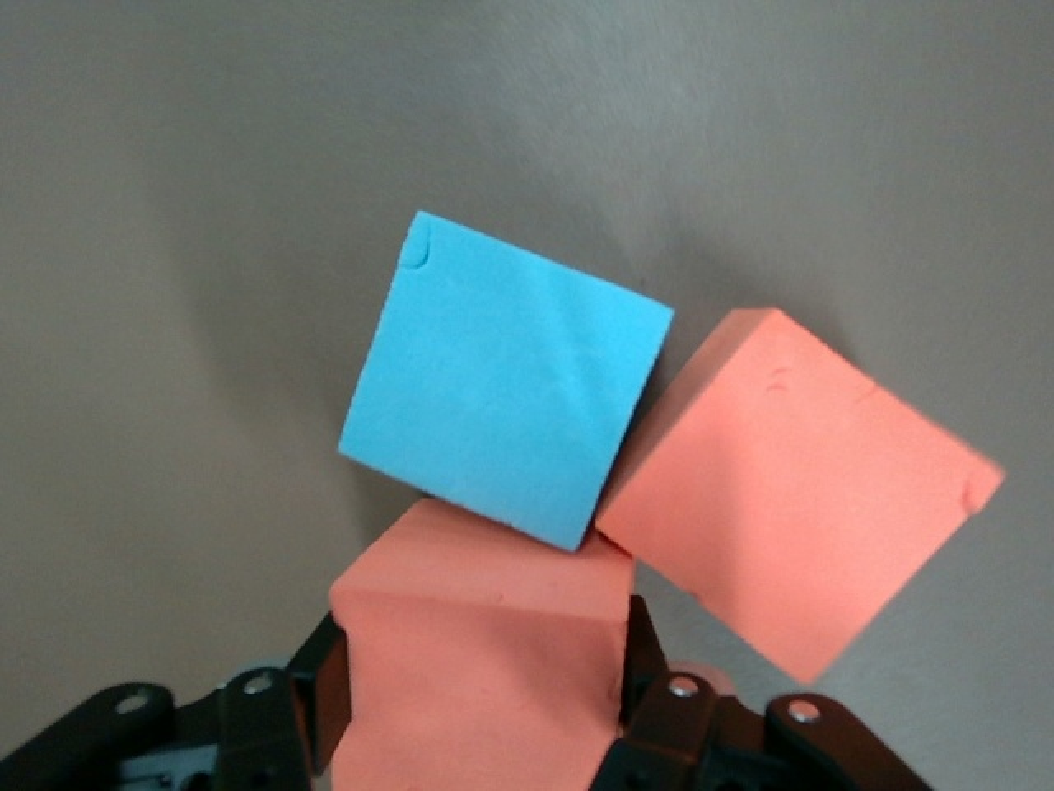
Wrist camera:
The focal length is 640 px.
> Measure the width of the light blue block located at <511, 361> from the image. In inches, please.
about 2.4 inches
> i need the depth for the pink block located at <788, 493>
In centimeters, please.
about 13.6 centimeters
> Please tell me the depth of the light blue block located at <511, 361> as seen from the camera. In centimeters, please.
about 14.2 centimeters
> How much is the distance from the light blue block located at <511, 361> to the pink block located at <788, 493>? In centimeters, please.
about 6.6 centimeters
